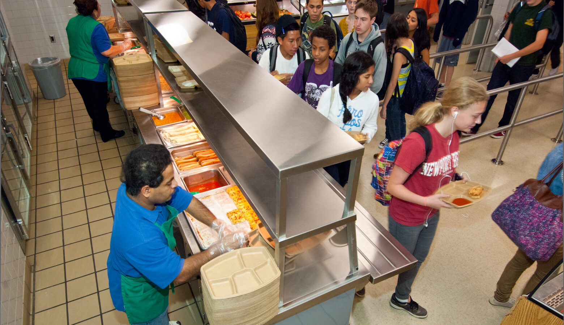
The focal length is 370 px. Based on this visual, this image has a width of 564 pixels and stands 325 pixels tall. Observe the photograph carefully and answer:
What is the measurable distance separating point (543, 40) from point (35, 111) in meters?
7.73

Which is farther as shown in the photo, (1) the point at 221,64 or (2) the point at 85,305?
(2) the point at 85,305

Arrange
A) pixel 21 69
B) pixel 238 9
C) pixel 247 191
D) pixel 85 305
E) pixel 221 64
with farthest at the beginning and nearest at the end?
pixel 238 9 → pixel 21 69 → pixel 85 305 → pixel 221 64 → pixel 247 191

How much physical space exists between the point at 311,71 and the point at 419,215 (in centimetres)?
170

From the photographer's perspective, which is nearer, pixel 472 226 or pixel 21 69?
pixel 472 226

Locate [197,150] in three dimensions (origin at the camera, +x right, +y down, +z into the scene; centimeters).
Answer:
(-82, -11, 358)

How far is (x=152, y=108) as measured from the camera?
4.01 metres

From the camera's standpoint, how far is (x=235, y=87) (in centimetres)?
220

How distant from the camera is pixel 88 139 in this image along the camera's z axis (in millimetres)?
5652

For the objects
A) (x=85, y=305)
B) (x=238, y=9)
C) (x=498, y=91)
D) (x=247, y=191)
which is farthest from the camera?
(x=238, y=9)

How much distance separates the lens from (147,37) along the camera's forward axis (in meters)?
3.69

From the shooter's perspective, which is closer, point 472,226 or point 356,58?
point 356,58

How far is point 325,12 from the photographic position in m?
5.25

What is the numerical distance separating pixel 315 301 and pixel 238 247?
0.53 meters

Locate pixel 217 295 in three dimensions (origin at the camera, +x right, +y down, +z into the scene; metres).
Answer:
(-0.28, 0.59, 1.63)

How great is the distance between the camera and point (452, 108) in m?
2.31

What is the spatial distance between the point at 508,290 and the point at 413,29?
10.8ft

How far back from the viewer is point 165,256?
6.32 ft

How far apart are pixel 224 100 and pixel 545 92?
277 inches

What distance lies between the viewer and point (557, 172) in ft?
7.94

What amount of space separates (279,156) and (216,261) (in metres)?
0.63

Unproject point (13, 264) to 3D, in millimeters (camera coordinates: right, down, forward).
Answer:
(-2303, 877, 3174)

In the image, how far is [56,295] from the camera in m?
3.39
